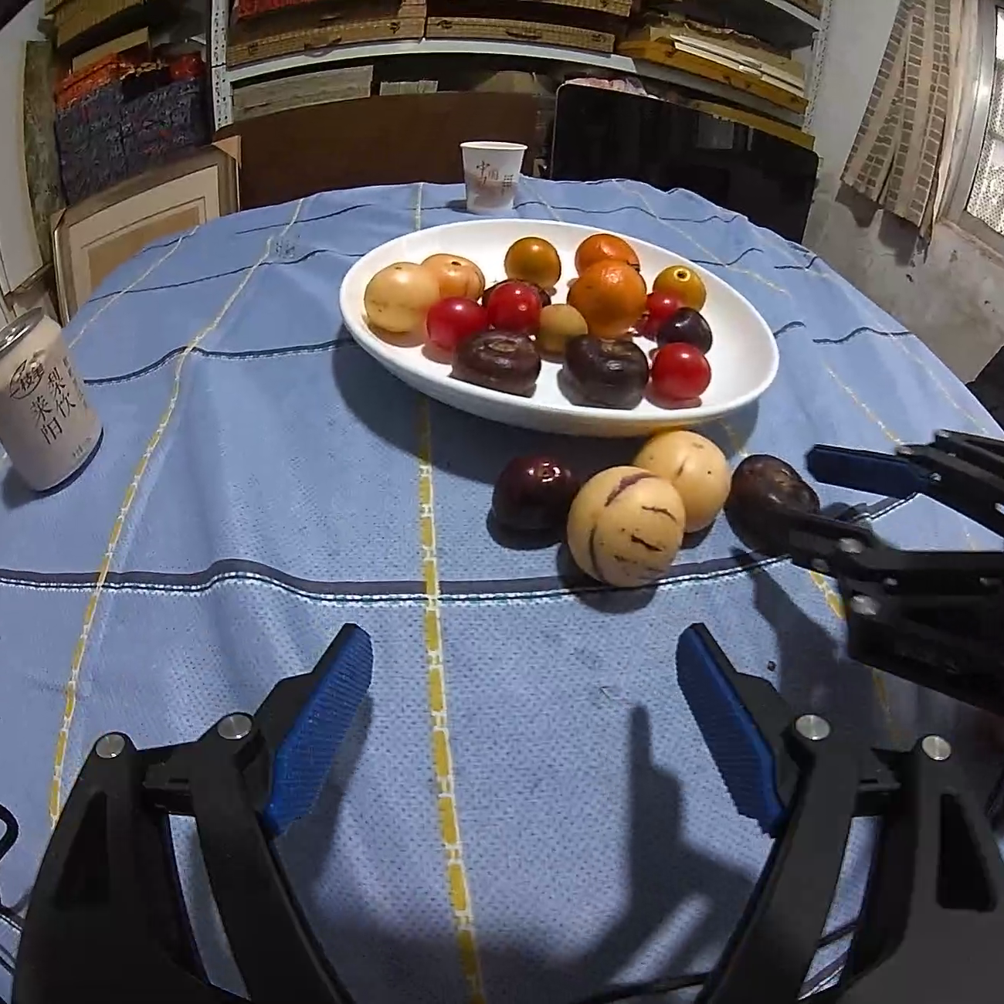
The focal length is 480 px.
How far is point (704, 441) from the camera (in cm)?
17.7
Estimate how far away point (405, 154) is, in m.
0.98
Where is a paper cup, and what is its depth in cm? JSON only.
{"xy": [493, 165], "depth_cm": 40.8}
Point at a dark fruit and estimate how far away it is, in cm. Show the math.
Position in the image: (536, 490)
Opposite edges: (518, 531), (548, 457)
Apparent span = √((548 - 518)² + (531 - 457)²) = 80 px
True span ≈ 2.8 cm
Distance = focal length × true span / apparent span = 480 × 2.8 / 80 = 16.8 cm
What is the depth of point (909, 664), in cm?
9.3
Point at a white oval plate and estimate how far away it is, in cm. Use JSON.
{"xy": [742, 357], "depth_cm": 24.8}
